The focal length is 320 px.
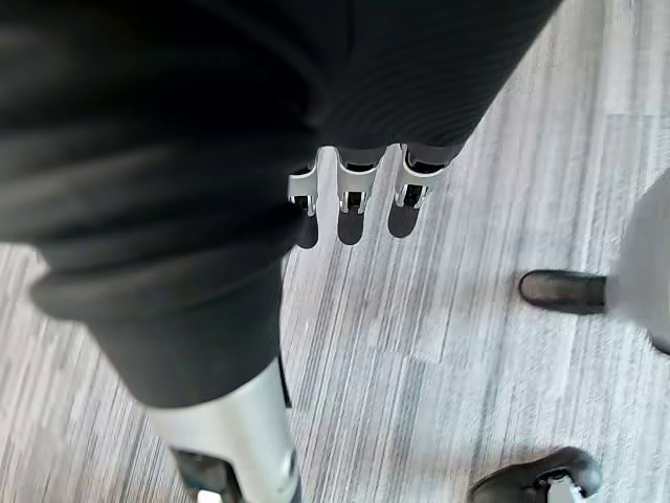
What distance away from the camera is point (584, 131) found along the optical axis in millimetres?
544

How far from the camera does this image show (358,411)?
1.956 feet

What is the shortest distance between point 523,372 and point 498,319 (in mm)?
92

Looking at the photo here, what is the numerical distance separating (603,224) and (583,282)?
0.142m

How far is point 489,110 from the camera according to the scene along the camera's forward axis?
0.601m

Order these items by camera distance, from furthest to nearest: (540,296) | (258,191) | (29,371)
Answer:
(29,371) > (540,296) > (258,191)

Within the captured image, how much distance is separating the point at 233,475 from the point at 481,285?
57.0cm

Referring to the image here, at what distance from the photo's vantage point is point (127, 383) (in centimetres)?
6.5

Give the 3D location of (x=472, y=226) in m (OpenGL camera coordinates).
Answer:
(0.266, 0.070, -0.579)

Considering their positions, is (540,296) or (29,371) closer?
(540,296)

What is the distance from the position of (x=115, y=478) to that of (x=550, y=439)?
973mm

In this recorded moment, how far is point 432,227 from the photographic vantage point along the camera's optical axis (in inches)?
23.66

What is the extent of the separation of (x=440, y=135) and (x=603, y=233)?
0.602m

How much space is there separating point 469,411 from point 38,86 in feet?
2.072

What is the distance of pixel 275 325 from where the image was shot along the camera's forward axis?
7.4 centimetres

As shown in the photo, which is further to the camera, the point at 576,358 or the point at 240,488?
the point at 576,358

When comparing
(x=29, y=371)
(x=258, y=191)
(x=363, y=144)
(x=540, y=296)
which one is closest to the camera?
(x=258, y=191)

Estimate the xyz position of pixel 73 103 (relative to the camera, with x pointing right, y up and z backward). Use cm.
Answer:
(-3.1, 2.0, -3.8)

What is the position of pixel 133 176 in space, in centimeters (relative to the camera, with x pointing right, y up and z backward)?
(-2.7, 1.2, -4.4)

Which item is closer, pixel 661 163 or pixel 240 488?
pixel 240 488

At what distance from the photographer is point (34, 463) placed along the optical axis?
0.939 meters

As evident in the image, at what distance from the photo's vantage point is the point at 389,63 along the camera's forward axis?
5.9cm

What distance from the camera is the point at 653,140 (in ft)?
1.662
